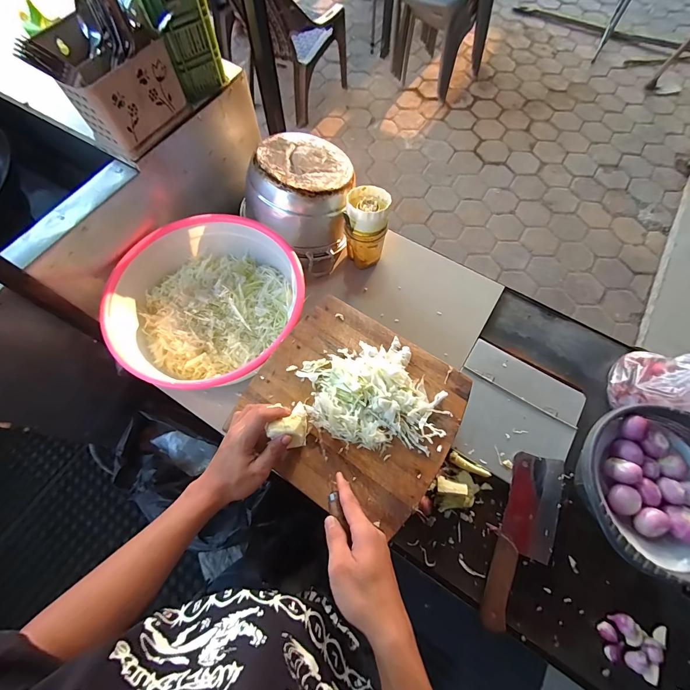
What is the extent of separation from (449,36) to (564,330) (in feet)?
6.985

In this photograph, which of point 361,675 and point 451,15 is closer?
point 361,675

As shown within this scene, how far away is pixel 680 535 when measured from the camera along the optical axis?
0.508 meters

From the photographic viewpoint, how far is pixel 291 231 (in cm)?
70.1

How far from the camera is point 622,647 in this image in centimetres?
51.4

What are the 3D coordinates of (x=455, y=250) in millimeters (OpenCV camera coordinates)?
(637, -543, 1945)

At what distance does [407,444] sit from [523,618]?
35.4cm

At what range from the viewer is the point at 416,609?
1163mm

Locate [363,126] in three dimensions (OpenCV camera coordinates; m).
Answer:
(0.128, -1.516, 2.344)

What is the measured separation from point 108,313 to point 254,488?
42.0 centimetres

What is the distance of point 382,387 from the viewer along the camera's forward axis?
19.67 inches

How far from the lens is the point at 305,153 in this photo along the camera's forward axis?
680mm

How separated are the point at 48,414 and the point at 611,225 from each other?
9.020 ft

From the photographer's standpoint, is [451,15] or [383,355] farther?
[451,15]

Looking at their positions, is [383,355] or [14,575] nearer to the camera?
[383,355]

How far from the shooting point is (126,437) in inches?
31.12

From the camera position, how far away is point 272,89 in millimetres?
683

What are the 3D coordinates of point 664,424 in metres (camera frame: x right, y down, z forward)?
(0.555, 0.138, 0.586)

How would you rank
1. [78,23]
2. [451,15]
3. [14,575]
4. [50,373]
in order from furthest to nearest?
[451,15] > [14,575] > [50,373] > [78,23]

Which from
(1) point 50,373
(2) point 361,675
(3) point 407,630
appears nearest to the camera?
(3) point 407,630

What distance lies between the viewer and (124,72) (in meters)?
0.489

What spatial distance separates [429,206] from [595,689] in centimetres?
207.0

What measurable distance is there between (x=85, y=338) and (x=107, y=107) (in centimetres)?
40.3
